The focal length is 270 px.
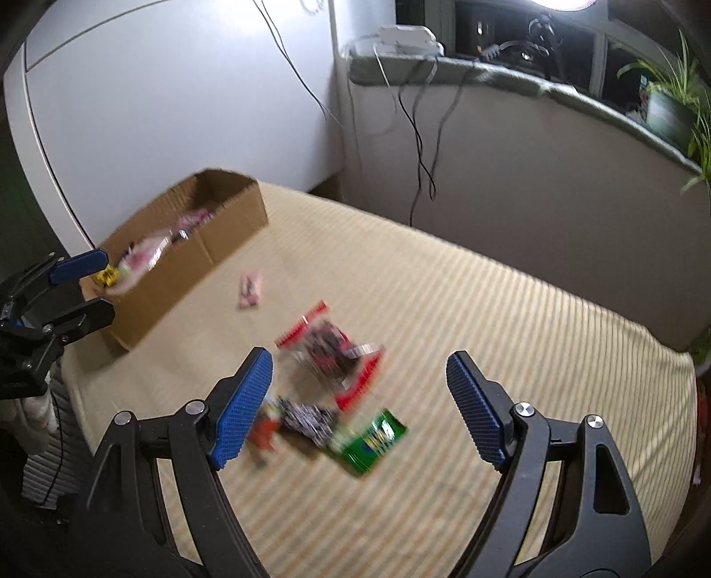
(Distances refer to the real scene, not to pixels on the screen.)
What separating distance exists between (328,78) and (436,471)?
72.3 centimetres

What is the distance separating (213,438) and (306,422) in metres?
0.124

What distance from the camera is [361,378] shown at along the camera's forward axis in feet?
0.594

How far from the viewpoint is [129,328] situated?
0.688 feet

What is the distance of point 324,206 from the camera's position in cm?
36.1

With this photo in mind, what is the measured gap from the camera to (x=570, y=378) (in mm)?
174

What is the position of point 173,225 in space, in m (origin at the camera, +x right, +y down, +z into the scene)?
(-0.294, -0.087, 0.361)

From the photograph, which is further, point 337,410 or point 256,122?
point 256,122

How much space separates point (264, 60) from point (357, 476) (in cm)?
62.0

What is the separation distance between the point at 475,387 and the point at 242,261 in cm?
28.8

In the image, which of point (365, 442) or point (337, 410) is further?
point (337, 410)

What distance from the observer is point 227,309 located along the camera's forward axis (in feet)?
0.840

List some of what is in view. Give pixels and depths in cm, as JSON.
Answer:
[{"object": "striped counter", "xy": [510, 329], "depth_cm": 21.8}, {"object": "cardboard box", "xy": [191, 262], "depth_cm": 26.2}]

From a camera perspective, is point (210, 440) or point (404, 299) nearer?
point (210, 440)

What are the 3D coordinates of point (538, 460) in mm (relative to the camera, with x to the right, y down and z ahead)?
(46, 46, 46)

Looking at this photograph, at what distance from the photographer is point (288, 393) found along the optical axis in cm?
19.8

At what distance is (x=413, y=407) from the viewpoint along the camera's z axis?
18.4 cm

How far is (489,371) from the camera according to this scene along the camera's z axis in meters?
0.195
